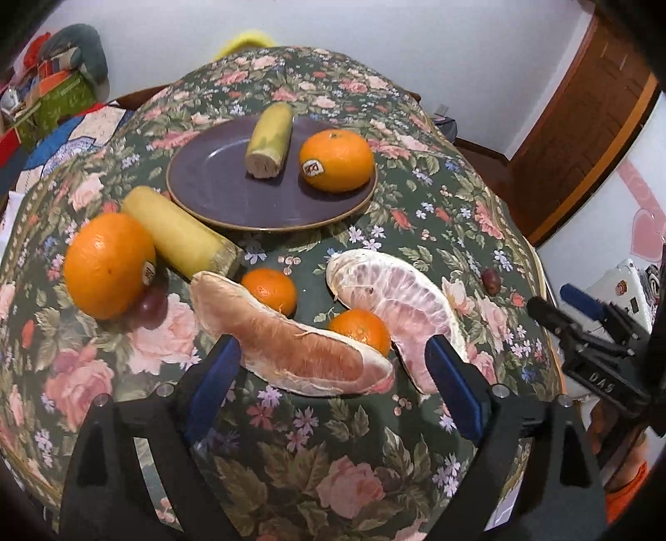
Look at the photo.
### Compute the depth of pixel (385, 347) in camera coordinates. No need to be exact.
I'd estimate 13 centimeters.

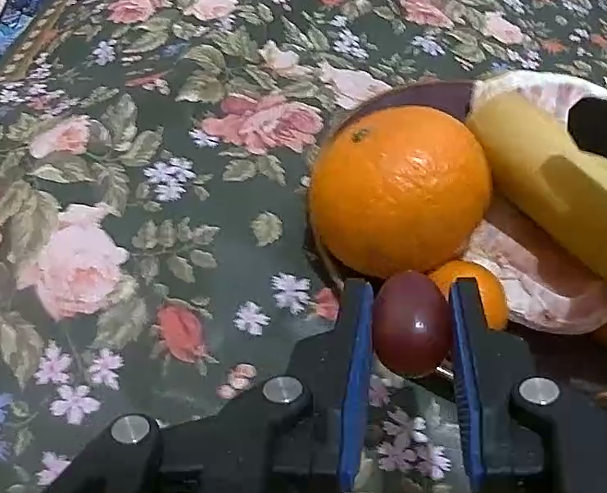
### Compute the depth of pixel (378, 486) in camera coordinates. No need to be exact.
I'd estimate 15 centimeters.

